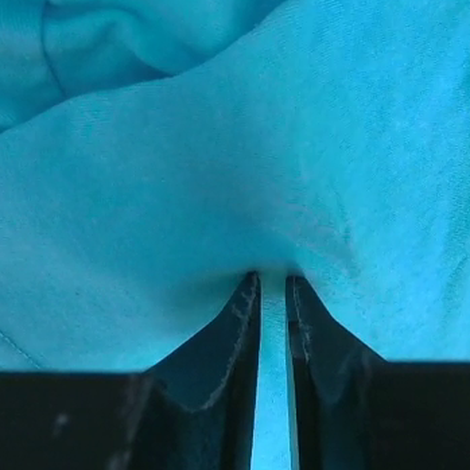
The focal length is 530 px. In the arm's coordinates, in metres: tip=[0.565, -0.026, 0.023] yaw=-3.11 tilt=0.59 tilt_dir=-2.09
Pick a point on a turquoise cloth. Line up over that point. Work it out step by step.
Turquoise cloth: at (131, 100)
Where the gripper would land: (274, 281)
Gap right in the image ≈ -0.034 m
Gap up in the image ≈ 0.053 m
Image right, in the arm's axes = (cos(yaw), sin(yaw)) = (cos(-3.11), sin(-3.11)) = (-1.000, -0.032)
Image up, in the arm's axes = (-sin(yaw), cos(yaw)) = (0.032, -1.000)
Move = gap right × image right + gap up × image up = -0.034 × (-1.000, -0.032) + 0.053 × (0.032, -1.000) = (0.036, -0.052) m
Target = tip + move = (0.565, -0.026) + (0.036, -0.052) = (0.601, -0.078) m
Length of the move = √(0.036² + (-0.052)²) = 0.063 m
Lined up before moving (within 0.02 m)? 0.063 ≥ 0.02, so no
